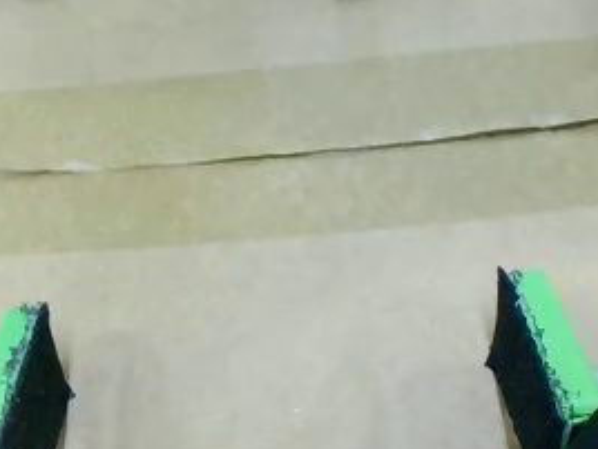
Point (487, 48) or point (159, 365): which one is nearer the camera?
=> Point (159, 365)
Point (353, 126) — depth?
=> Roughly 18.4 cm
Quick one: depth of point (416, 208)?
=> Roughly 17.1 cm
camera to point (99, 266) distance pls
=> Roughly 16.9 cm
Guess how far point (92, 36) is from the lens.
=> Roughly 20.3 cm
